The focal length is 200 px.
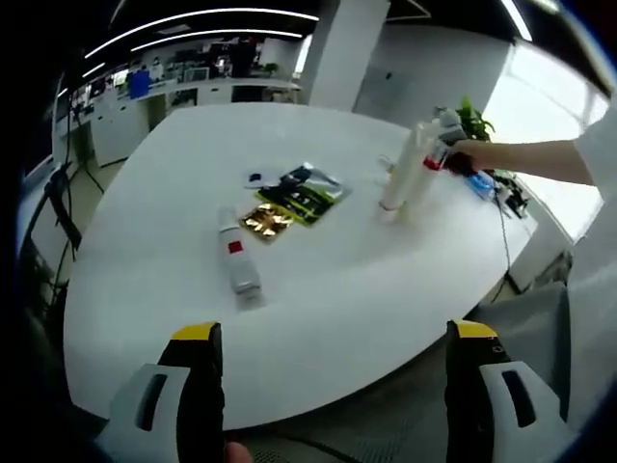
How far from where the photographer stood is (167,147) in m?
0.376

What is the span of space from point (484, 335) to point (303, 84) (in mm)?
3136

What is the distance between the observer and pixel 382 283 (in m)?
0.258

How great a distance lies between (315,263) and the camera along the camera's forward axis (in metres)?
0.255

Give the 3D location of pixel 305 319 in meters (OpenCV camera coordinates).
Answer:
(-0.023, 0.085, 0.200)

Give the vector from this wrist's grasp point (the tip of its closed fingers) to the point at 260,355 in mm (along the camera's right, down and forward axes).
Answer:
(-60, 60, 37)

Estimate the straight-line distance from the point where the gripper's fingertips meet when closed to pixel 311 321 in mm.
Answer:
85

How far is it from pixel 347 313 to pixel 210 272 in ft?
0.535

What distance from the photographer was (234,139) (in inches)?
18.03

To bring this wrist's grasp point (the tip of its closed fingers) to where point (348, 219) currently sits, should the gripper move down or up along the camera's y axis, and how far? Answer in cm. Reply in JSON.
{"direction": "up", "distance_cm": 8.1}

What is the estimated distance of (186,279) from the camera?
0.189 m

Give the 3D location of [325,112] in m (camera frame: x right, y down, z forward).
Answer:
(-0.012, -0.649, 0.916)

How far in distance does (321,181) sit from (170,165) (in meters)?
0.338

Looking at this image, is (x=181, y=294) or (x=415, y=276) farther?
(x=415, y=276)

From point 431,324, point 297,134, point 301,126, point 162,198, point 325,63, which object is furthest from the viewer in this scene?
point 325,63

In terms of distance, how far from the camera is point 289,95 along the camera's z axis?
2.343 metres

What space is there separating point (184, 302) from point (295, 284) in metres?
0.130

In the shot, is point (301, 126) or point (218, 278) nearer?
point (218, 278)

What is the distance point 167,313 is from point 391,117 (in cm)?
325.6

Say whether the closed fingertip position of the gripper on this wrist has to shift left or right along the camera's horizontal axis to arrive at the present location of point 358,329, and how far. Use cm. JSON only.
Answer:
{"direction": "right", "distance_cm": 3.6}

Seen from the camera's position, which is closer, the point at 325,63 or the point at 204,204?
the point at 204,204

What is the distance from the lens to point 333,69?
6.489 ft

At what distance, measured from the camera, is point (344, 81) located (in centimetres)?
217.6

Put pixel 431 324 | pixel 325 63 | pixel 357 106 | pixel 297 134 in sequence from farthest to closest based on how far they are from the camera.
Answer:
pixel 357 106 → pixel 325 63 → pixel 297 134 → pixel 431 324

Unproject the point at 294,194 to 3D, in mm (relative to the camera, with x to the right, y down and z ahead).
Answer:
(-56, -74, 339)

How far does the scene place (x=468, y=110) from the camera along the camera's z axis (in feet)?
2.296

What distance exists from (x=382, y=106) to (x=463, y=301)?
3.245 metres
